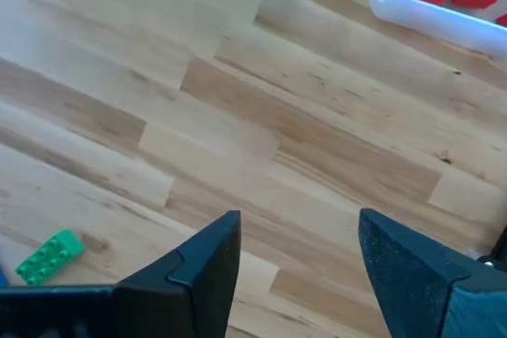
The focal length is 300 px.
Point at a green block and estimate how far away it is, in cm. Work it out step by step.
Pixel: (63, 248)
Endpoints: (39, 247), (59, 270)
Apparent size = √((59 − 39)² + (270 − 247)²) = 30 px
Actual size ≈ 3.3 cm
Distance = focal length × actual size / apparent size = 300 × 3.3 / 30 = 33.0 cm
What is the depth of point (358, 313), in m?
0.342
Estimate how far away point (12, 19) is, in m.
0.318
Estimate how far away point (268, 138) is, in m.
0.324
